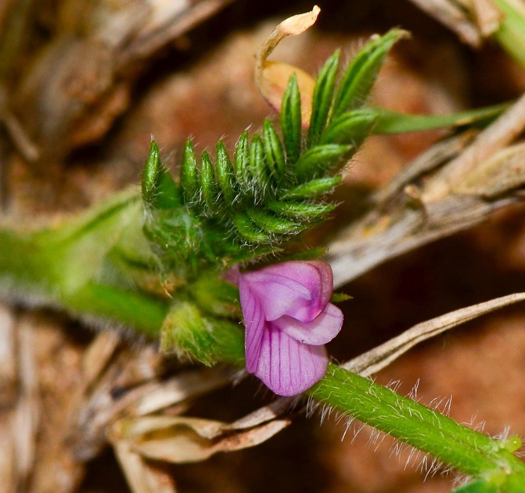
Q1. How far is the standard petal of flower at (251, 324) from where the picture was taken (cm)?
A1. 4.5 centimetres

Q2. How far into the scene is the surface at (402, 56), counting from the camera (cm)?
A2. 7.1 centimetres

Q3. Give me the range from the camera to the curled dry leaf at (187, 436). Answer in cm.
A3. 5.7 centimetres

